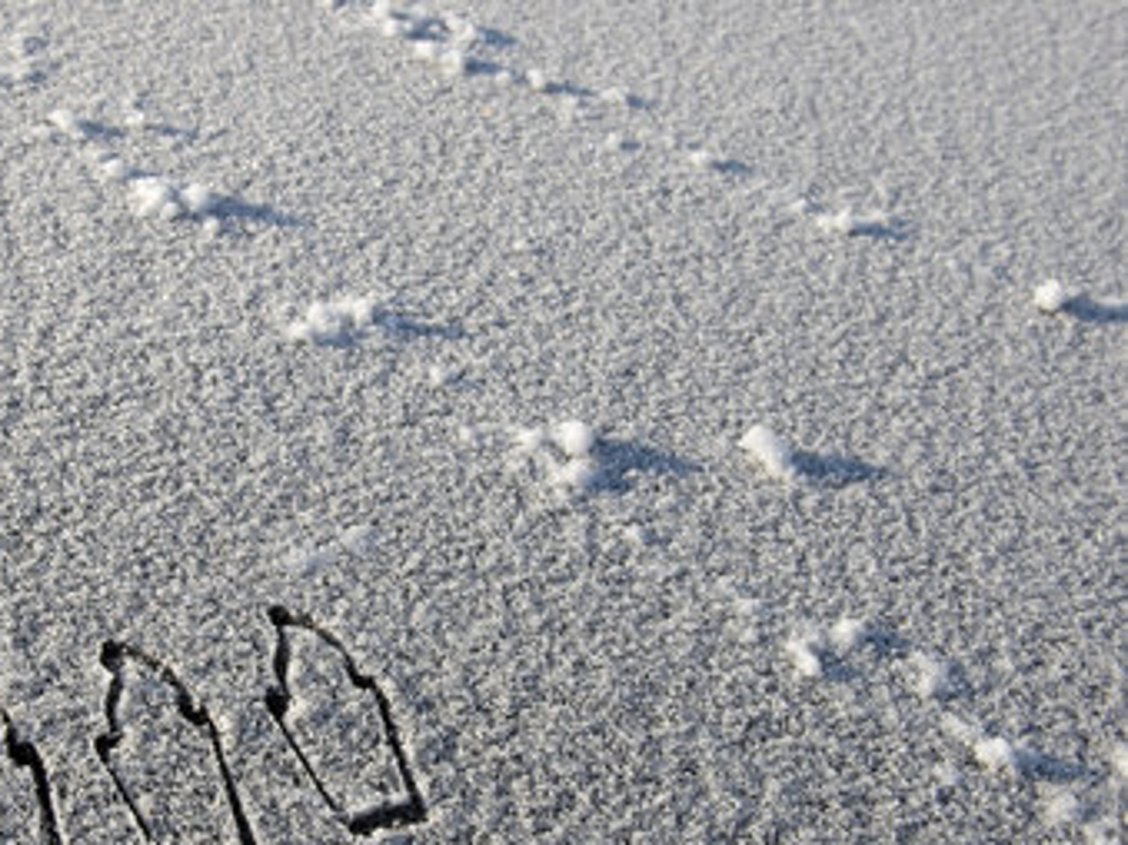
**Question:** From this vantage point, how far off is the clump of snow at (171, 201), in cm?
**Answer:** 80.2 cm

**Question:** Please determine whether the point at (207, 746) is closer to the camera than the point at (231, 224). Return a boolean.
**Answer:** True

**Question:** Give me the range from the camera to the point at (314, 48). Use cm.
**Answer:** 93.5 cm

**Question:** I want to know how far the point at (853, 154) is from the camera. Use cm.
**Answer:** 91.6 cm

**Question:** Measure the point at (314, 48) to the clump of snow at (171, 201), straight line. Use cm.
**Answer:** 17.7 cm

